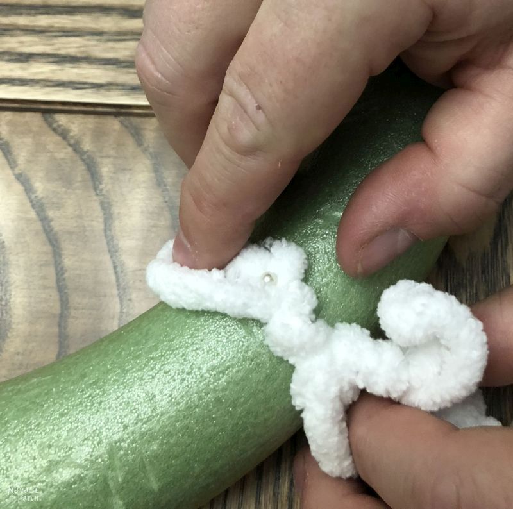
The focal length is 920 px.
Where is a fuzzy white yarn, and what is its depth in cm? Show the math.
Position in the image: (341, 349)
Edge pixels: (149, 267), (495, 421)
Size in the image = √((495 - 149)² + (421 - 267)²) = 379 px
Real size ≈ 7.6 cm
Depth = focal length × real size / size in the image = 920 × 7.6 / 379 = 18.4 cm
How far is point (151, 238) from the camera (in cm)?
23.2
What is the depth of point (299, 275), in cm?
18.6
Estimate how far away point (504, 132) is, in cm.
17.9
